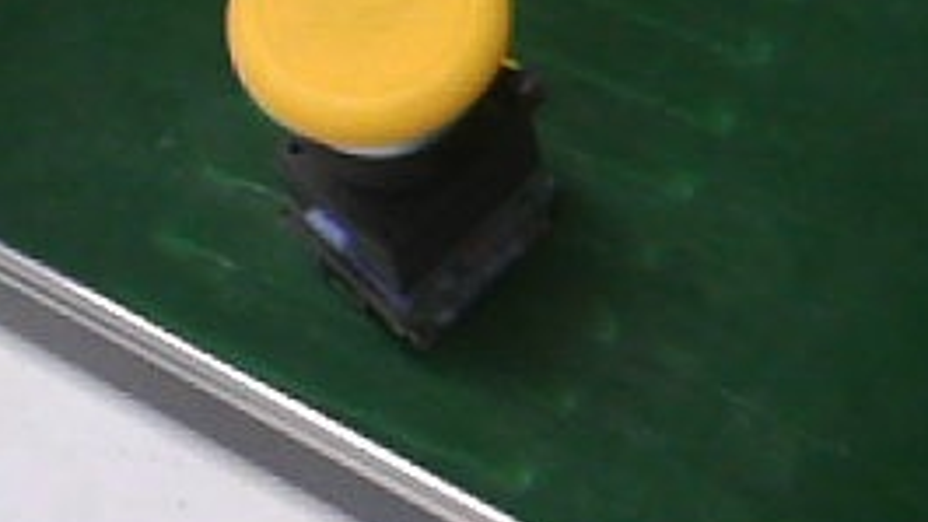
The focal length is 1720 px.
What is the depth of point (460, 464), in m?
0.28
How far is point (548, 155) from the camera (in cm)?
29.7
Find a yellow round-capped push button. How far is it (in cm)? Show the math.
Pixel: (369, 12)
Opposite edges: (229, 19), (509, 19)
Apparent size = 509 − 229 = 280 px
Physical size ≈ 3.6 cm
Distance from the camera = focal length × physical size ÷ apparent size = 1720 × 3.6 ÷ 280 = 22.1 cm
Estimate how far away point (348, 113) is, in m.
0.22
